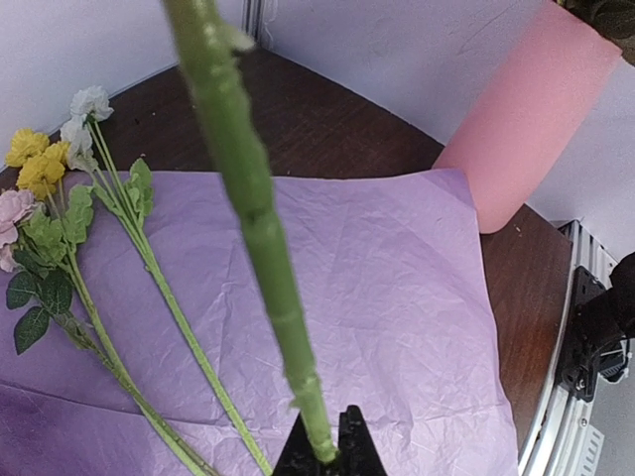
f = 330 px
From where the picture was taken, point column 397, row 435 is about 24.4 cm away.
From where the picture was taken, point column 84, row 393 is about 21.1 cm away.
From where the picture was taken, point column 331, row 200 is about 36.9 cm away.
From where the picture was taken, point column 200, row 203 is about 33.5 cm away.
From where the picture was taken, point column 461, row 257 is about 34.4 cm away.
From where the picture was taken, point column 426, row 202 is about 36.6 cm away.
Point column 467, row 286 sits 33.0 cm from the camera.
The actual distance between point column 467, row 286 and point column 461, row 257 is close to 3.3 cm.
